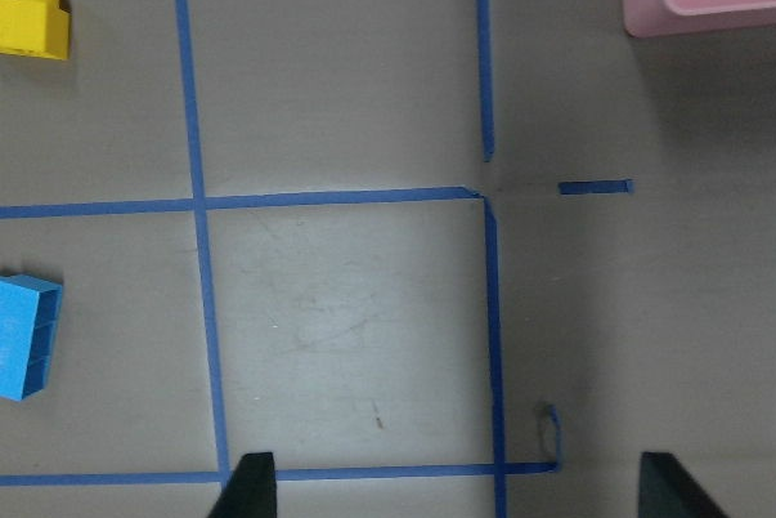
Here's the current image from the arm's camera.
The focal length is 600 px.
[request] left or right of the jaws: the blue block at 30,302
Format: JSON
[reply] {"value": "left"}
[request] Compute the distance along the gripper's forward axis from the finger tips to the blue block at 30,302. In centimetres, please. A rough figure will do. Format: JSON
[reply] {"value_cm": 31}
